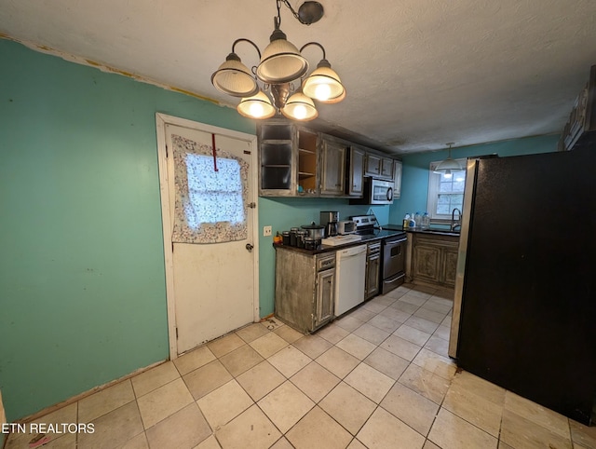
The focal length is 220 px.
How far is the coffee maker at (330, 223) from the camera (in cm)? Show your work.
Edges: (329, 211), (329, 236)
Actual span: about 36.3 cm
Span in pixels = 236 - 211 = 25 px
Depth = focal length * actual span / span in pixels = 220 * 36.3 / 25 = 319.4 cm
